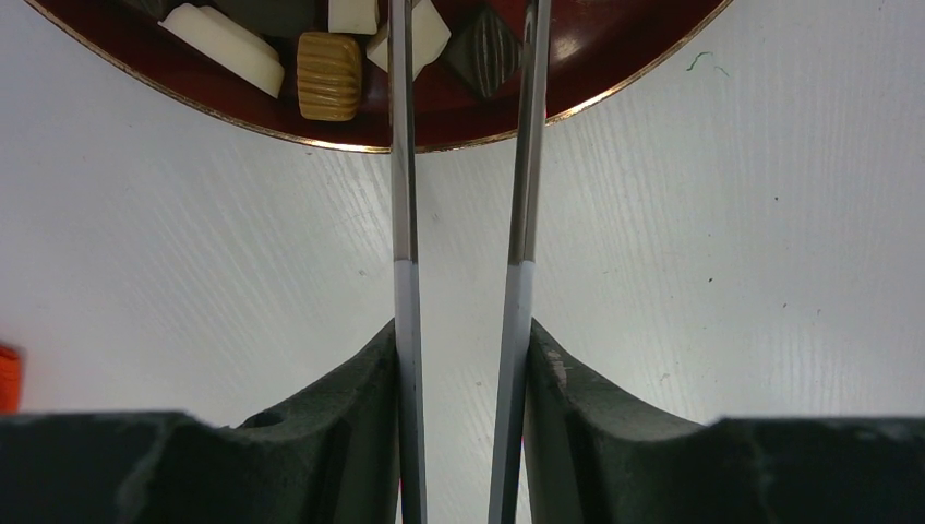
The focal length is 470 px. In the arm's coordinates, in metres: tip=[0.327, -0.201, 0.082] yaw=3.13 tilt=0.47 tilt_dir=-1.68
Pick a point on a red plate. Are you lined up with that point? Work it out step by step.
Red plate: pixel (614, 35)
Going straight down, the gripper lands at: (457, 241)
Offset right in the image ≈ 0.060 m
Offset up in the image ≈ 0.084 m
Image right, in the arm's axes = (cos(yaw), sin(yaw)) = (cos(3.13), sin(3.13)) = (-1.000, 0.012)
Image up, in the arm's axes = (-sin(yaw), cos(yaw)) = (-0.012, -1.000)
Move = offset right × image right + offset up × image up = 0.060 × (-1.000, 0.012) + 0.084 × (-0.012, -1.000) = (-0.061, -0.083) m
Goal = tip + move = (0.327, -0.201) + (-0.061, -0.083) = (0.266, -0.284) m
Distance to move = √((-0.061)² + (-0.083)²) = 0.103 m
Lined up (within 0.02 m)? 0.103 ≥ 0.02, so no
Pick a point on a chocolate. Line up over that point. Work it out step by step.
Chocolate: pixel (483, 48)
Going straight down, the gripper lands at: (457, 241)
Offset right in the image ≈ 0.010 m
Offset up in the image ≈ 0.079 m
Image right, in the arm's axes = (cos(yaw), sin(yaw)) = (cos(3.13), sin(3.13)) = (-1.000, 0.012)
Image up, in the arm's axes = (-sin(yaw), cos(yaw)) = (-0.012, -1.000)
Move = offset right × image right + offset up × image up = 0.010 × (-1.000, 0.012) + 0.079 × (-0.012, -1.000) = (-0.011, -0.079) m
Goal = tip + move = (0.327, -0.201) + (-0.011, -0.079) = (0.316, -0.280) m
Distance to move = √((-0.011)² + (-0.079)²) = 0.080 m
Already lined up (within 0.02 m)? 0.080 ≥ 0.02, so no
